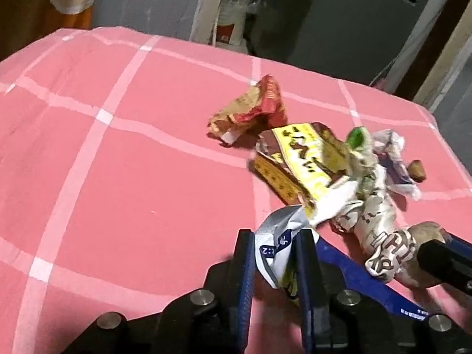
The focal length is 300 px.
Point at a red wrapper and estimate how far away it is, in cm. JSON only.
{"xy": [257, 110], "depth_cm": 18.9}
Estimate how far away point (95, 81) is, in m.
0.182
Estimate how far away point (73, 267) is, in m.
0.104
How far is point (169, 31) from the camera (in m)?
0.580
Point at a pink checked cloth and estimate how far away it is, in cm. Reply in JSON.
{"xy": [76, 193], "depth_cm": 12.7}
